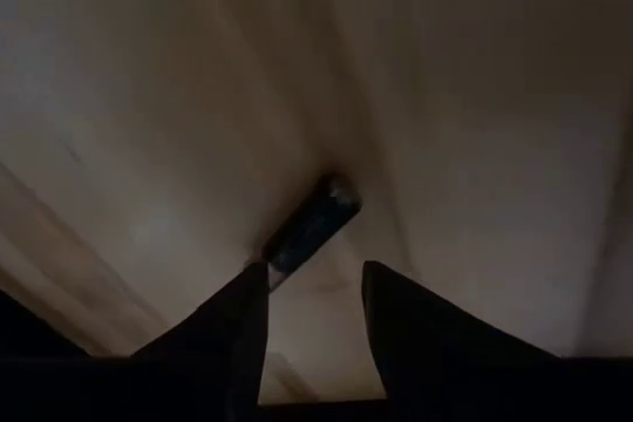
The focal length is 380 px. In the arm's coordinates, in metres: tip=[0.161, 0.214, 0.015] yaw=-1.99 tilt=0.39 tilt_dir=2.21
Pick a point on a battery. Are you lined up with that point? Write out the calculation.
Battery: at (310, 229)
Where the gripper would land: (322, 255)
Error right in the picture ≈ -0.003 m
Error up in the picture ≈ 0.012 m
Picture right, in the arm's axes = (cos(yaw), sin(yaw)) = (cos(-1.99), sin(-1.99)) = (-0.407, -0.913)
Picture up, in the arm's axes = (-sin(yaw), cos(yaw)) = (0.913, -0.407)
Move = error right × picture right + error up × picture up = -0.003 × (-0.407, -0.913) + 0.012 × (0.913, -0.407) = (0.012, -0.002) m
Target = tip + move = (0.161, 0.214) + (0.012, -0.002) = (0.173, 0.212) m
Length of the move = √(0.012² + (-0.002)²) = 0.012 m
Lined up (within 0.02 m)? 0.012 < 0.02, so yes
